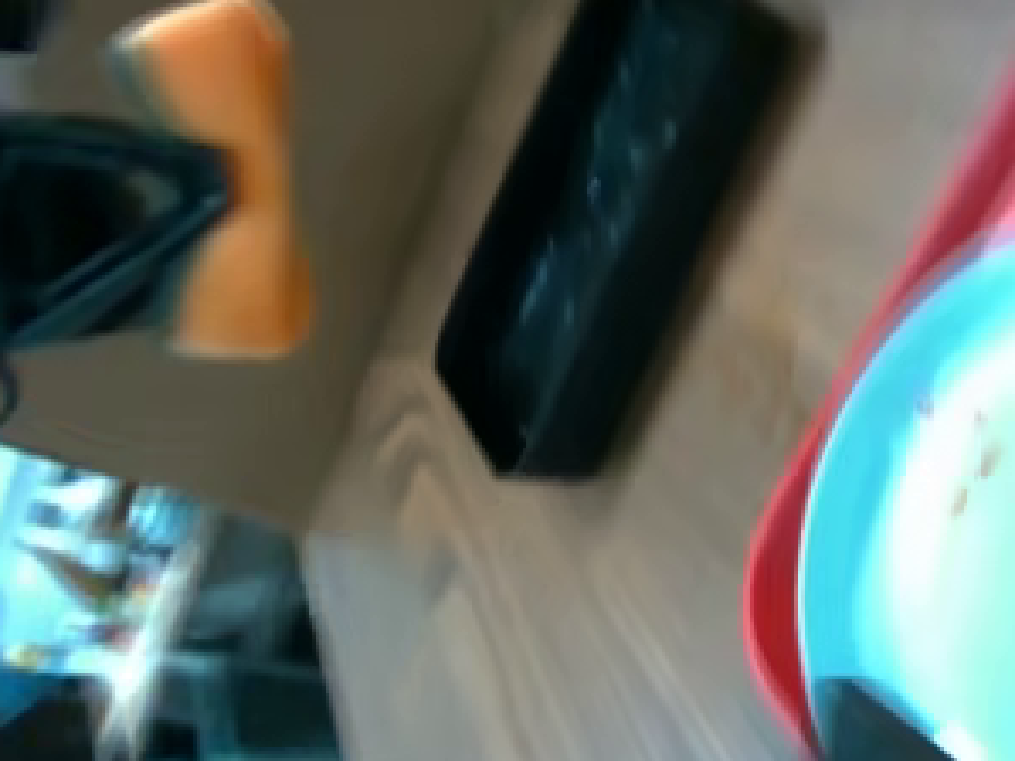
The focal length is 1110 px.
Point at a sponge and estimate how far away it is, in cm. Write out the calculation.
Position in the image: (205, 52)
Opposite edges: (189, 2), (265, 354)
Apparent size = sqrt((265 - 189)**2 + (354 - 2)**2) = 360 px
Real size ~ 9.7 cm
Depth = focal length * real size / apparent size = 1110 * 9.7 / 360 = 29.9 cm
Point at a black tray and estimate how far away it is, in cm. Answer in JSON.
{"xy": [643, 39], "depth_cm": 63.4}
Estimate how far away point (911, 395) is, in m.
0.354
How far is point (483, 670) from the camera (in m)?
0.598
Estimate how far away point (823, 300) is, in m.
0.428
